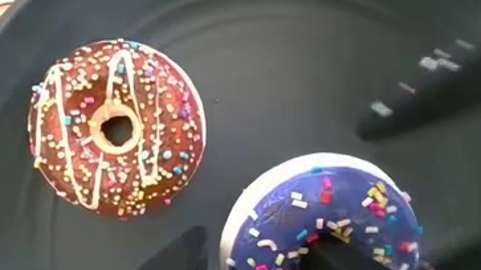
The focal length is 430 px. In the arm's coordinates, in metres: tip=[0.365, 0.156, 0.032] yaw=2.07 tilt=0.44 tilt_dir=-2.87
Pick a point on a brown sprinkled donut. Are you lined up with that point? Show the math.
Brown sprinkled donut: pixel (115, 129)
Going straight down, the gripper lands at: (246, 247)
Offset right in the image ≈ -0.034 m
Offset up in the image ≈ 0.031 m
Image right, in the arm's axes = (cos(yaw), sin(yaw)) = (cos(2.07), sin(2.07)) = (-0.479, 0.878)
Image up, in the arm's axes = (-sin(yaw), cos(yaw)) = (-0.878, -0.479)
Move = offset right * image right + offset up * image up = -0.034 * (-0.479, 0.878) + 0.031 * (-0.878, -0.479) = (-0.011, -0.045) m
New position = tip + move = (0.365, 0.156) + (-0.011, -0.045) = (0.354, 0.111) m
Length of the move = sqrt((-0.011)^2 + (-0.045)^2) = 0.046 m
Lined up (within 0.02 m)? 0.046 >= 0.02, so no
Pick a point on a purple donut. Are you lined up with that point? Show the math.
Purple donut: pixel (289, 224)
Going straight down, the gripper lands at: (246, 247)
Offset right in the image ≈ 0.006 m
Offset up in the image ≈ 0.006 m
Image right, in the arm's axes = (cos(yaw), sin(yaw)) = (cos(2.07), sin(2.07)) = (-0.479, 0.878)
Image up, in the arm's axes = (-sin(yaw), cos(yaw)) = (-0.878, -0.479)
Move = offset right * image right + offset up * image up = 0.006 * (-0.479, 0.878) + 0.006 * (-0.878, -0.479) = (-0.008, 0.002) m
New position = tip + move = (0.365, 0.156) + (-0.008, 0.002) = (0.357, 0.158) m
Length of the move = sqrt((-0.008)^2 + 0.002^2) = 0.008 m
Lined up (within 0.02 m)? 0.008 < 0.02, so yes
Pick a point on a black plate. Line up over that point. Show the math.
Black plate: pixel (335, 49)
Going straight down, the gripper lands at: (246, 247)
Offset right in the image ≈ 0.032 m
Offset up in the image ≈ 0.059 m
Image right, in the arm's axes = (cos(yaw), sin(yaw)) = (cos(2.07), sin(2.07)) = (-0.479, 0.878)
Image up, in the arm's axes = (-sin(yaw), cos(yaw)) = (-0.878, -0.479)
Move = offset right * image right + offset up * image up = 0.032 * (-0.479, 0.878) + 0.059 * (-0.878, -0.479) = (-0.067, 0.000) m
New position = tip + move = (0.365, 0.156) + (-0.067, 0.000) = (0.298, 0.156) m
Length of the move = sqrt((-0.067)^2 + 0.000^2) = 0.067 m
Already lined up (within 0.02 m)? 0.067 >= 0.02, so no
